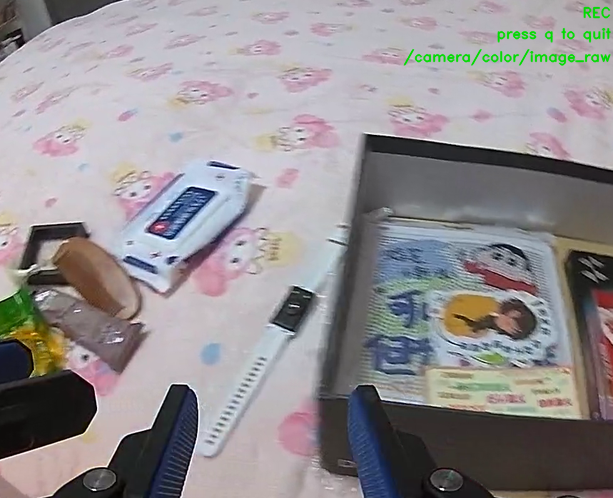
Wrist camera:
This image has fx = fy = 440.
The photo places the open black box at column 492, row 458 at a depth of 211 mm.
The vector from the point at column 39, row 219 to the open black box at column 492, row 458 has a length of 513 mm.
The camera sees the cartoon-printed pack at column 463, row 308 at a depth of 301 mm.
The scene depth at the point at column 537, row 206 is 360 mm.
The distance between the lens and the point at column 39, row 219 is 456 mm.
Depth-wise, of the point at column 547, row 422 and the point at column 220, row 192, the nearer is the point at column 547, row 422.
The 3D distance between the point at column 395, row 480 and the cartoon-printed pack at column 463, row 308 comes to 244 mm.
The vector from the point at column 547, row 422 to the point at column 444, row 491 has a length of 142 mm.
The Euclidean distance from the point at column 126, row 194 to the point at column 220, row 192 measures 128 mm.
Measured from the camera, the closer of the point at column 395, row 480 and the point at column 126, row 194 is the point at column 395, row 480.
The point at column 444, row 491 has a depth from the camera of 71 mm.
